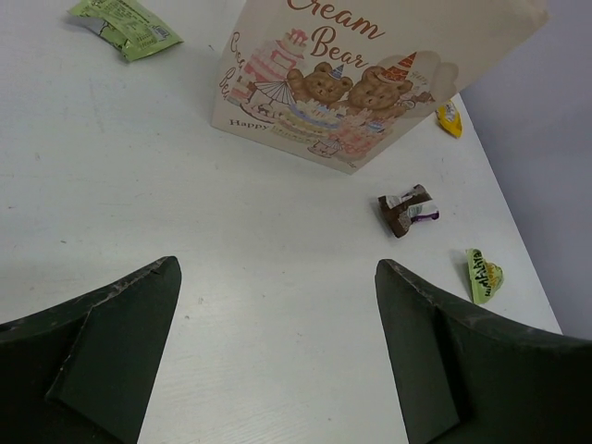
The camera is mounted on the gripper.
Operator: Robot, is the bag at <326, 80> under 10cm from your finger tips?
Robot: No
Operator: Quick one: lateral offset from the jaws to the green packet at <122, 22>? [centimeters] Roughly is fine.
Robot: 18 left
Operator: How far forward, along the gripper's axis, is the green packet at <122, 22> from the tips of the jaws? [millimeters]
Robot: 335
